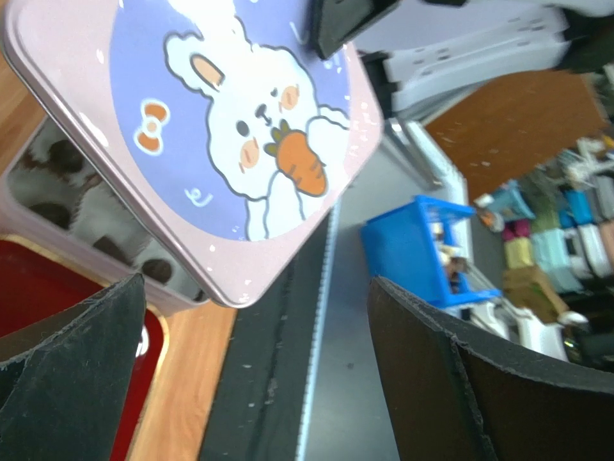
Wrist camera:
In order to align with the lid at pixel (228, 125), should the arm translate left or right?
A. right B. left
B
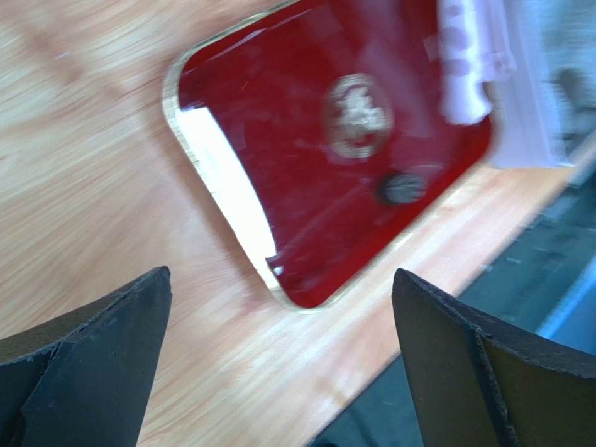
In order to align with the single chocolate at pixel (401, 187), should the arm translate left or right?
A. right B. left
A
